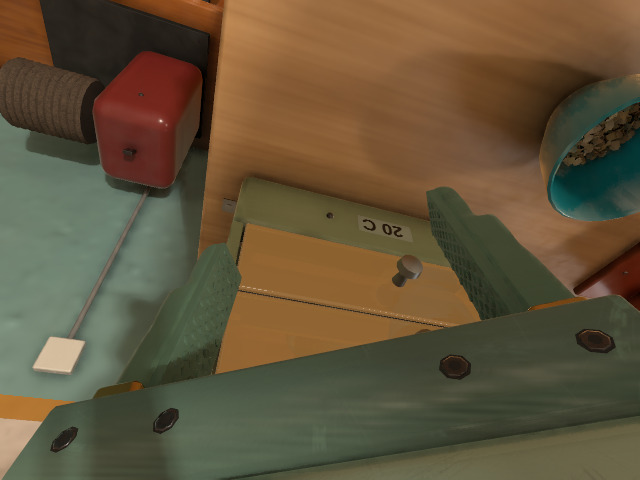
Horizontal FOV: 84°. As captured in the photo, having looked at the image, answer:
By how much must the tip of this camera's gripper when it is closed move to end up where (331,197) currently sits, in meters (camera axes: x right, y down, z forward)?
(0.009, -0.043, 0.221)

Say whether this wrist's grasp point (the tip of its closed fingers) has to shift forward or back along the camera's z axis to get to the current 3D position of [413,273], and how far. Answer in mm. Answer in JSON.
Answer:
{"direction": "forward", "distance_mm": 135}

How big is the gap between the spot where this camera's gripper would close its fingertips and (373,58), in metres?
0.193

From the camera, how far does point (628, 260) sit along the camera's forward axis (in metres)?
0.439

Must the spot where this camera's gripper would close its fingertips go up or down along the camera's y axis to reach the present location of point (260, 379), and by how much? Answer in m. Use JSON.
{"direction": "down", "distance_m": 0.027}

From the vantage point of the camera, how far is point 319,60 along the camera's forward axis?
0.918ft

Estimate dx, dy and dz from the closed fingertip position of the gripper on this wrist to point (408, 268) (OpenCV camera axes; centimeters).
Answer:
(6.9, 2.4, 13.6)

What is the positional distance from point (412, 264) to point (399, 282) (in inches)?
0.95

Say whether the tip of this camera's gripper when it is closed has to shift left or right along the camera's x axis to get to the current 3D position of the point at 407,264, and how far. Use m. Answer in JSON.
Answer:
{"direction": "right", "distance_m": 0.068}

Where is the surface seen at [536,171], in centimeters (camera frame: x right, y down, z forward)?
(21.7, -6.9, 35.6)

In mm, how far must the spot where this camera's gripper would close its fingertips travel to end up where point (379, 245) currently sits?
201

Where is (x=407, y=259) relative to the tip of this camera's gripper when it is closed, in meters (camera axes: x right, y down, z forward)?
(0.069, 0.017, 0.140)

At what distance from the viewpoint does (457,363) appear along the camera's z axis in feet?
0.184

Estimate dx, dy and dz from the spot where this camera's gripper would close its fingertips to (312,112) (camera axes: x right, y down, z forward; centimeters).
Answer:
(-1.0, -11.0, 15.9)

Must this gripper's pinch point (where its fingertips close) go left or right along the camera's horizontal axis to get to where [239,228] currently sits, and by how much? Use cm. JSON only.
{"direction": "left", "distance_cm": 7.2}

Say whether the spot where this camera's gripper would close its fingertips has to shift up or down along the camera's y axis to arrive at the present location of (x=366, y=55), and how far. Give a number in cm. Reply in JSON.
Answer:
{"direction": "up", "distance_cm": 14.3}

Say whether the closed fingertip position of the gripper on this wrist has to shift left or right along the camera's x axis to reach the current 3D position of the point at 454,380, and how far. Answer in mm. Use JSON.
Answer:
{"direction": "right", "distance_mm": 17}

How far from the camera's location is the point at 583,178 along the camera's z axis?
1.072 feet
